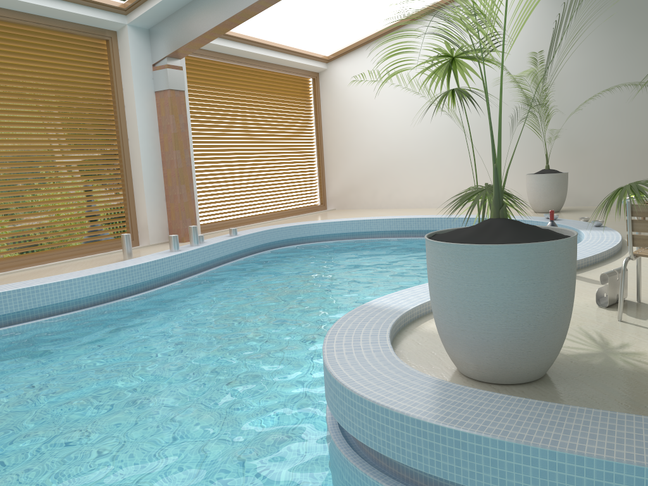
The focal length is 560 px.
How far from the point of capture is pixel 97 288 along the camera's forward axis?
18.2 feet

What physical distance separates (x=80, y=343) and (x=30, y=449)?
5.78 feet

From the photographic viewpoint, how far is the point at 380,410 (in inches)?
84.9

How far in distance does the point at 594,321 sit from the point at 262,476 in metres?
2.14

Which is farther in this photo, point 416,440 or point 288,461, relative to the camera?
point 288,461

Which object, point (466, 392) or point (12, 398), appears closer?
point (466, 392)

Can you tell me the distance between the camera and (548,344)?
236cm

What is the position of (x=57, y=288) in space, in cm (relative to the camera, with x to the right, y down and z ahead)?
(-250, 42, 525)

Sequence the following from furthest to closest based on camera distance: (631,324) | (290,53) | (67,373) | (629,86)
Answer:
(290,53) > (629,86) > (67,373) > (631,324)

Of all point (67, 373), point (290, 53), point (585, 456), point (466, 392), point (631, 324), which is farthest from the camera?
point (290, 53)

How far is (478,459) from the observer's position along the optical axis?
1.90m

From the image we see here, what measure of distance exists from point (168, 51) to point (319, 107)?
4.95 metres

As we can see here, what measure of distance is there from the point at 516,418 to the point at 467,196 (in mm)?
1453

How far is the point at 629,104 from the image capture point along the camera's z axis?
935cm

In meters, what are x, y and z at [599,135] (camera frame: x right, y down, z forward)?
(4.74, -1.84, 9.65)

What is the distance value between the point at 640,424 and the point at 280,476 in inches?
53.7

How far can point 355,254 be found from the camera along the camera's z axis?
7810 millimetres

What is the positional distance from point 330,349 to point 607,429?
1.33m

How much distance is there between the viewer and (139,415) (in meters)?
2.99

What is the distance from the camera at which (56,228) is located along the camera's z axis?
734 centimetres

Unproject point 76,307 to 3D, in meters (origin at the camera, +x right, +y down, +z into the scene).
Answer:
(-2.43, 0.64, 5.50)

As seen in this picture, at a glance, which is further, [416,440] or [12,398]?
[12,398]

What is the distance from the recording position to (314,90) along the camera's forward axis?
12.3 metres
